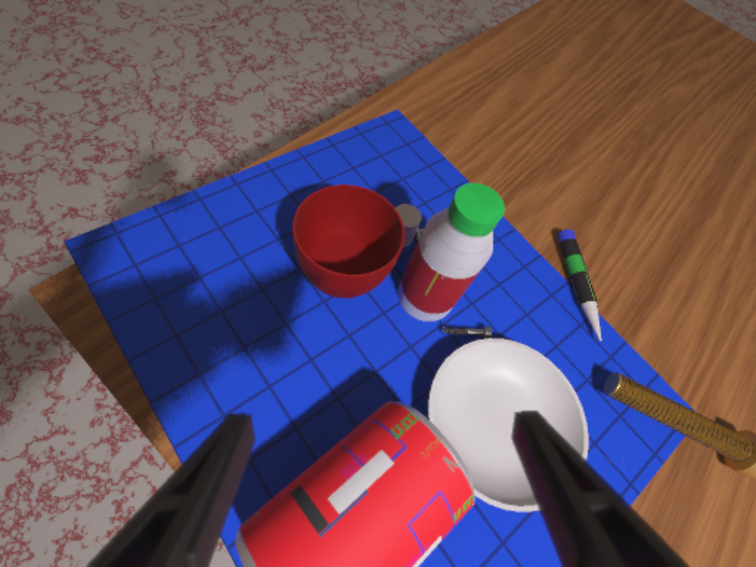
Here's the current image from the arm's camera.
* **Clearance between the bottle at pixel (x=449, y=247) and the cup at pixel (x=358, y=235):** 9 mm
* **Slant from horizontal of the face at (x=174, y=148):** 0 degrees
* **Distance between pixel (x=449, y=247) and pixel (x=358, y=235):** 112 mm
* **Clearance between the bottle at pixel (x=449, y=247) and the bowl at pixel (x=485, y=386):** 31 mm
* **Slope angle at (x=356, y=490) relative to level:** 20 degrees
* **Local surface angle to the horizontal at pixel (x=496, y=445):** 0 degrees
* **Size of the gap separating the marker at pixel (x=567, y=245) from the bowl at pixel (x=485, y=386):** 63 mm
